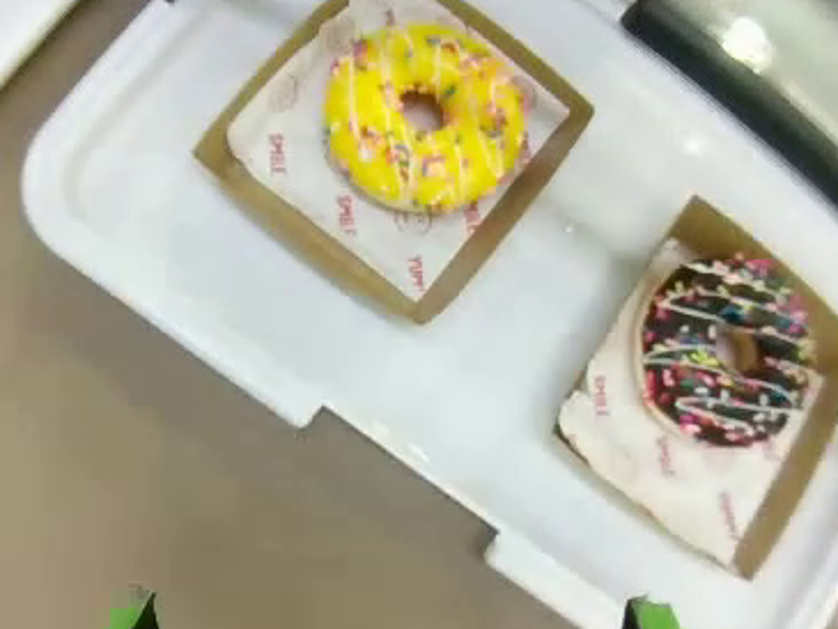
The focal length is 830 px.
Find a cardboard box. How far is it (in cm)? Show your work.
Location: (274, 214)
Edge pixels: (282, 45), (508, 229)
Apparent size = √((508 − 282)² + (229 − 45)²) = 291 px
Real size ≈ 13.8 cm
Distance = focal length × real size / apparent size = 830 × 13.8 / 291 = 39.4 cm
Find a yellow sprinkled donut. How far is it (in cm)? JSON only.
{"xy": [453, 164], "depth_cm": 36.4}
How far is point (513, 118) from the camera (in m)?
0.37
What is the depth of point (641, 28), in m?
0.21
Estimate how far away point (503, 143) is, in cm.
37.0
